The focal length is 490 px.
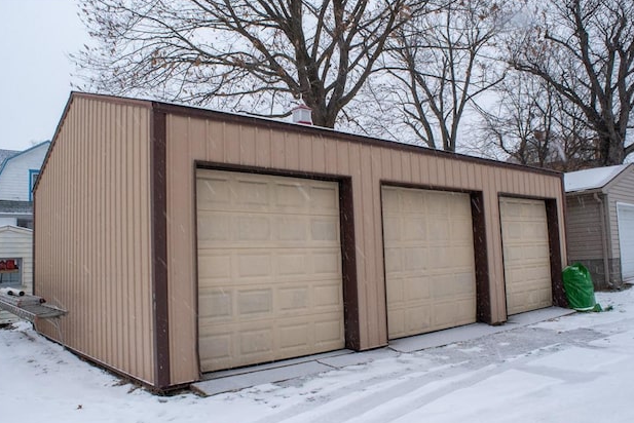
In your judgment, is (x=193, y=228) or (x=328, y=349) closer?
(x=193, y=228)

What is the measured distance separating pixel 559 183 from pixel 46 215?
1062 centimetres

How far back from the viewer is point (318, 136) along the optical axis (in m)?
6.58

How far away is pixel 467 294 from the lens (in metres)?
8.63

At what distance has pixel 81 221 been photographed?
6.97 metres

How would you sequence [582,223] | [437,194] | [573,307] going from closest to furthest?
[437,194] < [573,307] < [582,223]

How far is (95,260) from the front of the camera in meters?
6.39

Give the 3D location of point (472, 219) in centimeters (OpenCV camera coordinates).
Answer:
(283, 14, 889)

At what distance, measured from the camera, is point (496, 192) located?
29.9 ft

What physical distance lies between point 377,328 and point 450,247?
239 cm

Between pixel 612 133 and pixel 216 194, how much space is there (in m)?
21.2

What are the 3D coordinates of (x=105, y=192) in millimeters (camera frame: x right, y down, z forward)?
(-2677, -240, 6147)

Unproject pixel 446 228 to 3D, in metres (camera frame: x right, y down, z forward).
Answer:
(2.23, 0.29, 8.42)

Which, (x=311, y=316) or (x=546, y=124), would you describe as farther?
(x=546, y=124)

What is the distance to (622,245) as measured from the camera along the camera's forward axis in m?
13.6

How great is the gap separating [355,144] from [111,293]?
377 cm

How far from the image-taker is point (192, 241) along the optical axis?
5.29m

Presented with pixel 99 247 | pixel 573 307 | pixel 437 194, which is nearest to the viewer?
pixel 99 247

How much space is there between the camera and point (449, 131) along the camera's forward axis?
1021 inches

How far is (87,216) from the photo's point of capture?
22.0ft

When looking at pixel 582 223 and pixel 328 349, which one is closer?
pixel 328 349

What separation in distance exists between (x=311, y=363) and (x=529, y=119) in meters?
23.4

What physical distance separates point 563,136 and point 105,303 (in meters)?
25.5
